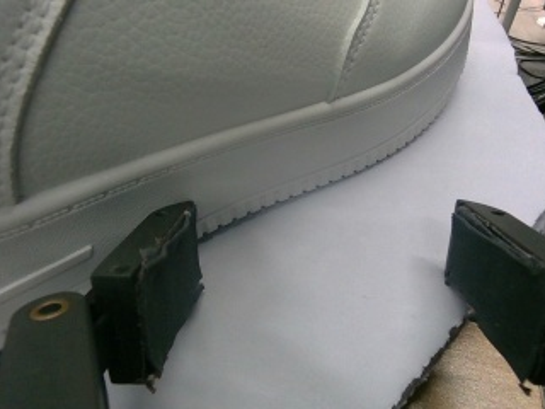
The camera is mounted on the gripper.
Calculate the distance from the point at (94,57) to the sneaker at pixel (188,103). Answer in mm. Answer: 22
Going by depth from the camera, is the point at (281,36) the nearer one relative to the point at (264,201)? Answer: yep
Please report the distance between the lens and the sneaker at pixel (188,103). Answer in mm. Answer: 86
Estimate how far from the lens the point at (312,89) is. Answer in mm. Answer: 104
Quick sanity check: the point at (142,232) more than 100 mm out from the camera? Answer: nope
